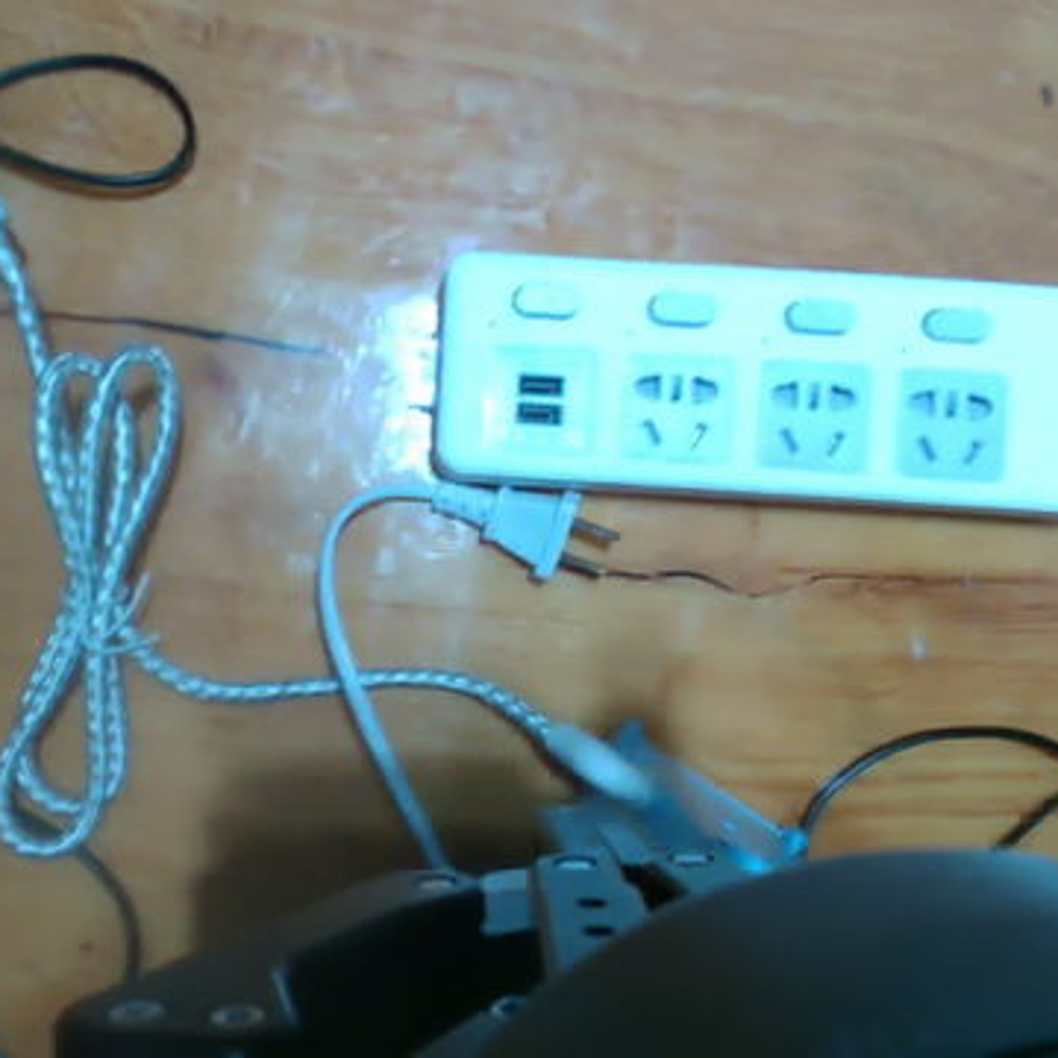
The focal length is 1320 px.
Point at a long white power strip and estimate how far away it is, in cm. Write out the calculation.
Pixel: (712, 380)
Opposite edges: (779, 497), (793, 271)
Span in the image = √((793 − 779)² + (497 − 271)²) = 226 px
True span ≈ 7.0 cm
Distance from the camera = focal length × true span ÷ span in the image = 1320 × 7.0 ÷ 226 = 40.9 cm
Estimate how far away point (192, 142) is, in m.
0.442
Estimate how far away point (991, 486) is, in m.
0.414
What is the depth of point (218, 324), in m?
0.445
